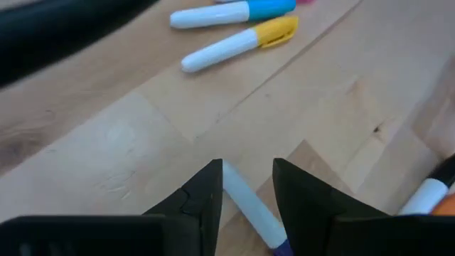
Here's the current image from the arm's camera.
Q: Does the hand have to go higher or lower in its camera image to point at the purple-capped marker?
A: down
